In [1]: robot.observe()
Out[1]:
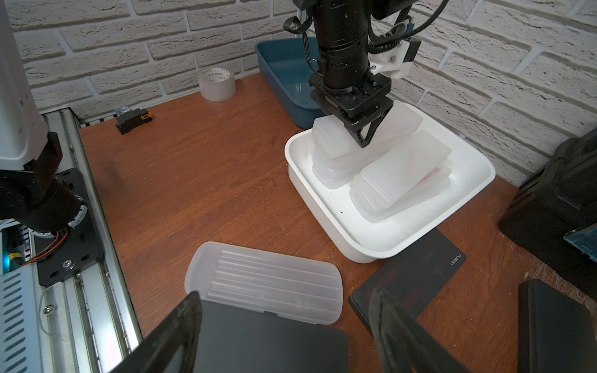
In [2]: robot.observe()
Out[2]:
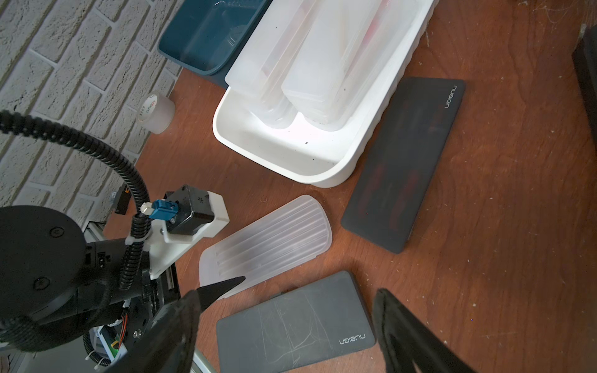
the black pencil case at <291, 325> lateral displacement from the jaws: 0.003m to the right
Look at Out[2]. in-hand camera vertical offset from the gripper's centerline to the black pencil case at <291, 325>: 0.149m down
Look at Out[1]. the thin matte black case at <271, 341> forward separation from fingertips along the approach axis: 0.079m
